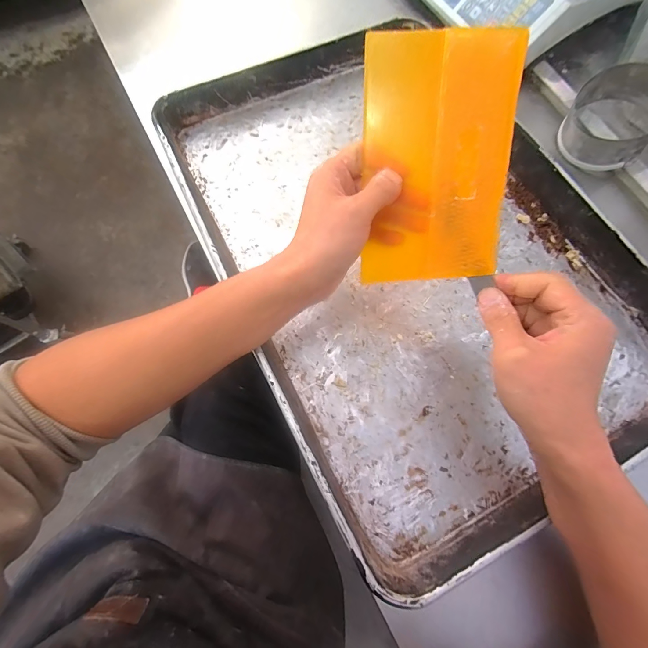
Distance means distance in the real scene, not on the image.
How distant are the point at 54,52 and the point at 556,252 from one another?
238.6cm

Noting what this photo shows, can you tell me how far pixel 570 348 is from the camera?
0.236 meters

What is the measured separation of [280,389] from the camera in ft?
1.006

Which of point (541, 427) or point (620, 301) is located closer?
point (541, 427)

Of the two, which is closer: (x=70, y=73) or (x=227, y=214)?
(x=227, y=214)

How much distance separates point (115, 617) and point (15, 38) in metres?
2.600

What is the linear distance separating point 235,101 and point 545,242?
0.449 meters

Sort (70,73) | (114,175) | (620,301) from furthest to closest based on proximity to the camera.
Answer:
(70,73), (114,175), (620,301)

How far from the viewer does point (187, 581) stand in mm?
379

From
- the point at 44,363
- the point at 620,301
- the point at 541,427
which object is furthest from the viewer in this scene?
the point at 620,301

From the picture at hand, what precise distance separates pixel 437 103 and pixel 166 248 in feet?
4.501

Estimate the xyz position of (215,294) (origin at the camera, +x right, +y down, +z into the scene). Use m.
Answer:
(-0.087, -0.023, 0.271)

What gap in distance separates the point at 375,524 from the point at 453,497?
7.8 centimetres

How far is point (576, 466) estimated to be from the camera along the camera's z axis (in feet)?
0.746

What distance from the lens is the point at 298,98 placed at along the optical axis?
487mm

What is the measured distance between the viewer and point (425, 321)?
37.5 cm

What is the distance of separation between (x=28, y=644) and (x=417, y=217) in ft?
1.931

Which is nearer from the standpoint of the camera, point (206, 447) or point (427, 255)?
point (427, 255)

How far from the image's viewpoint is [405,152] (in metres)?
0.275

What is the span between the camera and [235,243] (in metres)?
0.407

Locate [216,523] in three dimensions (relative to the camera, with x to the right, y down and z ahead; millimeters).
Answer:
(-131, 243, 412)

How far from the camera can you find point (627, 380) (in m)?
0.361

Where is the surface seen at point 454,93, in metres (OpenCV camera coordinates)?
(0.096, -0.169, 0.249)
